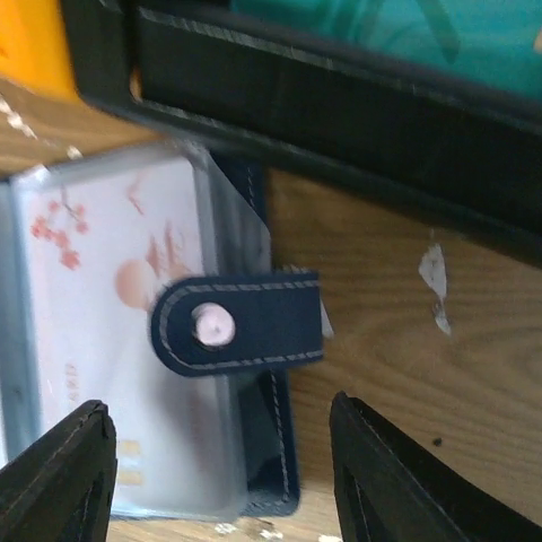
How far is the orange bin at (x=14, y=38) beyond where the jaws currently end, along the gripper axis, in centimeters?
Approx. 3.4 cm.
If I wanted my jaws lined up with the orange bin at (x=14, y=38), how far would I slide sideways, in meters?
Estimate: 0.045 m left.
